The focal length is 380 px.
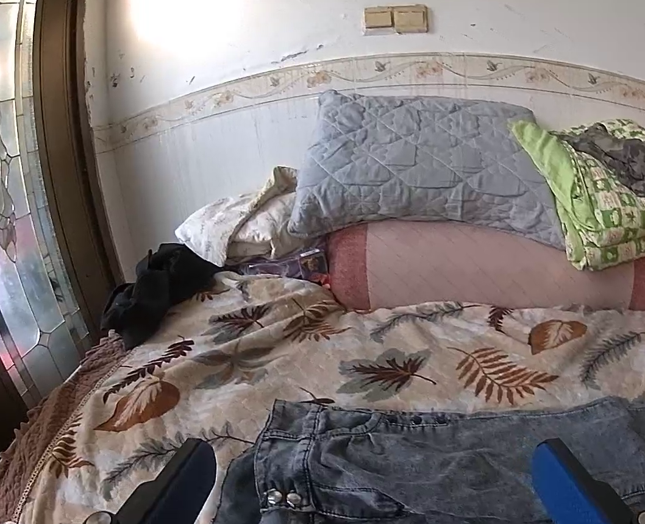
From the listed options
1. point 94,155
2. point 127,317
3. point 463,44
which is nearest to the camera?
point 127,317

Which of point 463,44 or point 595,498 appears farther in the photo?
point 463,44

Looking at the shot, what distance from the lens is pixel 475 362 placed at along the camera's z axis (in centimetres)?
54.5

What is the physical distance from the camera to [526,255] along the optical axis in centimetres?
69.6

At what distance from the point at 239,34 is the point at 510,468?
1222 mm

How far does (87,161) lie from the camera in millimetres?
1085

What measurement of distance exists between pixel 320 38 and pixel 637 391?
109.5 cm

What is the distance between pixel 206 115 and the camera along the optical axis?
1074 millimetres

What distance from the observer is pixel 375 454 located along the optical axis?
1.201 ft

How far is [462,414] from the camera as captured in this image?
1.444 ft

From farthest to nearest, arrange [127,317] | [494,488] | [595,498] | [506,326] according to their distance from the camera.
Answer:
[127,317] > [506,326] > [494,488] > [595,498]

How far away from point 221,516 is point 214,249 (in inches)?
24.68

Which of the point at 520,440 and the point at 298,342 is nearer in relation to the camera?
the point at 520,440

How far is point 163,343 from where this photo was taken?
0.72 m

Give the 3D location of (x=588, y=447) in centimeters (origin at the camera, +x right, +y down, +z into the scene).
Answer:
(31.8, 21.1, 32.3)

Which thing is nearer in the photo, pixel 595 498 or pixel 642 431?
pixel 595 498

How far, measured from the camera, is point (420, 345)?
2.025ft

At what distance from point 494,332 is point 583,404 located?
0.24 meters

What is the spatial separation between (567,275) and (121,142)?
1.42 meters

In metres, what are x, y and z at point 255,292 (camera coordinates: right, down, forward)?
(-0.148, 0.064, 0.822)

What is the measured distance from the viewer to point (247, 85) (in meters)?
1.02

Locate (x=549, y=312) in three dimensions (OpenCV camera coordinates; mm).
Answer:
(463, 89, 663)

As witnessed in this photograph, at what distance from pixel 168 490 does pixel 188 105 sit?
1.22m
